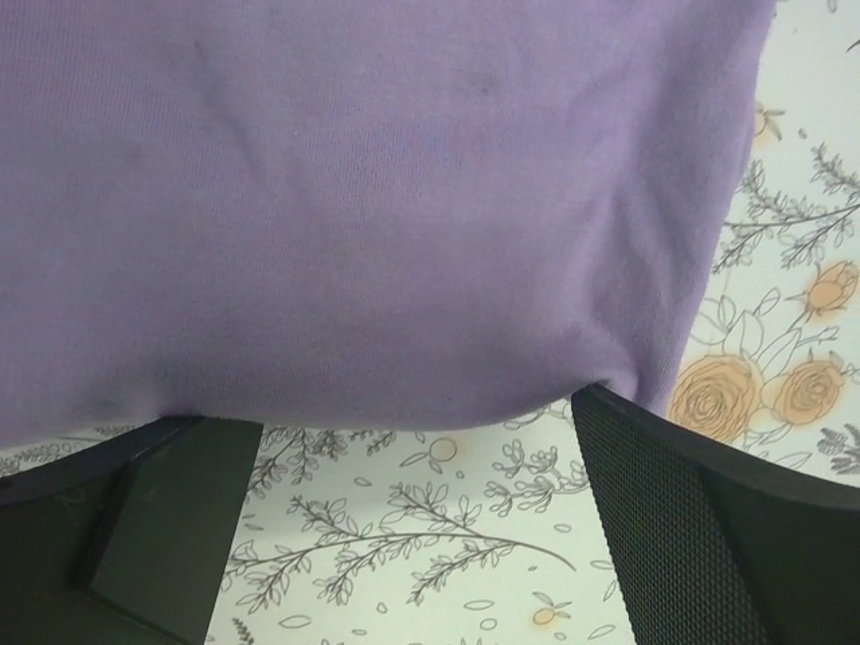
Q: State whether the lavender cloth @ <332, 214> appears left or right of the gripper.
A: Left
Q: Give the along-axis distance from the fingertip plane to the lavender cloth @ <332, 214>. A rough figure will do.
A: 3 centimeters
